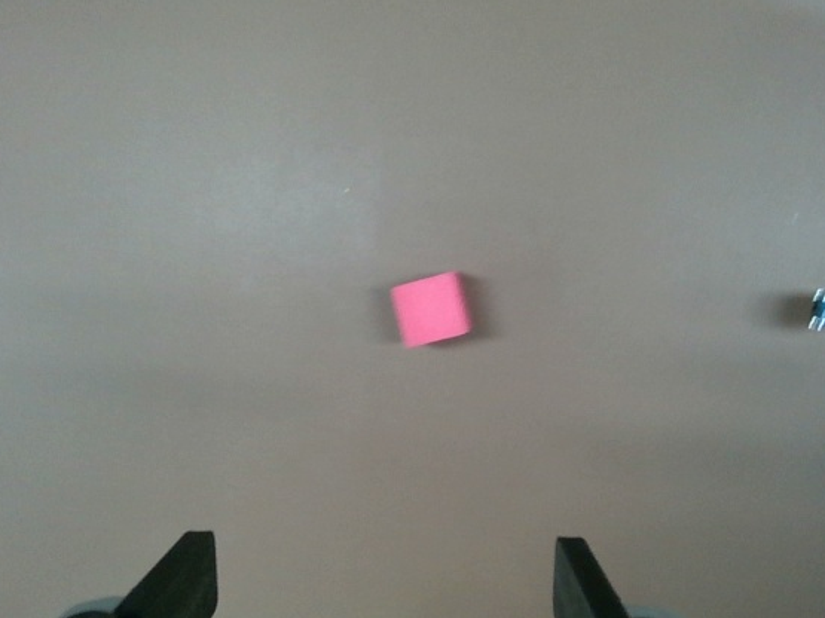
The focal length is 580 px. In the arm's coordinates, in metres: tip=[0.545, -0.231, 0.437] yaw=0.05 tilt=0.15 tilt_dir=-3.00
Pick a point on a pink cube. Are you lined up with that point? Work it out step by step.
Pink cube: at (428, 303)
Spot straight below the gripper: (475, 367)
Error right in the picture ≈ -0.040 m
Error up in the picture ≈ 0.068 m
Picture right, in the arm's axes = (cos(yaw), sin(yaw)) = (cos(0.05), sin(0.05)) = (0.999, 0.050)
Picture up, in the arm's axes = (-sin(yaw), cos(yaw)) = (-0.050, 0.999)
Move = error right * picture right + error up * picture up = -0.040 * (0.999, 0.050) + 0.068 * (-0.050, 0.999) = (-0.043, 0.066) m
Goal = tip + move = (0.545, -0.231) + (-0.043, 0.066) = (0.502, -0.165) m
Distance to move = sqrt((-0.043)^2 + 0.066^2) = 0.079 m
Lined up (within 0.02 m)? 0.079 >= 0.02, so no
